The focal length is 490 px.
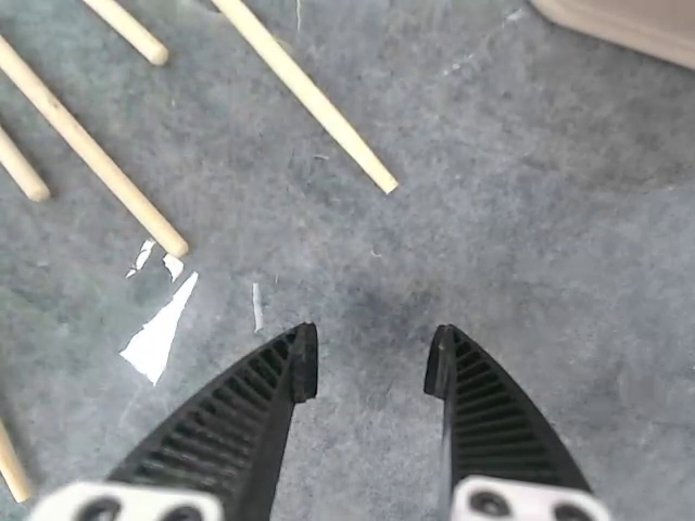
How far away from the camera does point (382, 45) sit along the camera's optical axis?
133mm

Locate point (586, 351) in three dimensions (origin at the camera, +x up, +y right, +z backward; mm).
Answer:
(-28, 71, -144)

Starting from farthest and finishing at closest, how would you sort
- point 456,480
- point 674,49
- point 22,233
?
point 22,233
point 674,49
point 456,480

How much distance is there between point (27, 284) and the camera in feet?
0.491

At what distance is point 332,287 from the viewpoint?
14.5 centimetres

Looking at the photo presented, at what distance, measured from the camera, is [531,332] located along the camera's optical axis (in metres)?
0.144

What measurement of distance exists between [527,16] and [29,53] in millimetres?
136

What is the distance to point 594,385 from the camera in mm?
145

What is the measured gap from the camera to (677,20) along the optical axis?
0.116 m

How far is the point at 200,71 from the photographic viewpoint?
0.448 ft

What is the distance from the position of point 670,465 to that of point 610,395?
0.030 meters

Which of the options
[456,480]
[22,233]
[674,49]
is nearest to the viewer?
[456,480]

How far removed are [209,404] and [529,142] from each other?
0.105m

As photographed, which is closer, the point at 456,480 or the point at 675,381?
the point at 456,480

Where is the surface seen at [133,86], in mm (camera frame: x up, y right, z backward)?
(47, -58, -138)

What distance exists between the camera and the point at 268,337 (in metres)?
0.149

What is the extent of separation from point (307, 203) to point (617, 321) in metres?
0.095

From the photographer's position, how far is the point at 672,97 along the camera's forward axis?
131 millimetres

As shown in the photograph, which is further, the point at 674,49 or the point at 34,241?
the point at 34,241

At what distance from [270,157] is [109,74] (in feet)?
0.165

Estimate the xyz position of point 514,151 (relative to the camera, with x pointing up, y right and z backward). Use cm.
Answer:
(2.8, 4.7, -13.5)

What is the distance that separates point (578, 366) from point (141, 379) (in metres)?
0.131
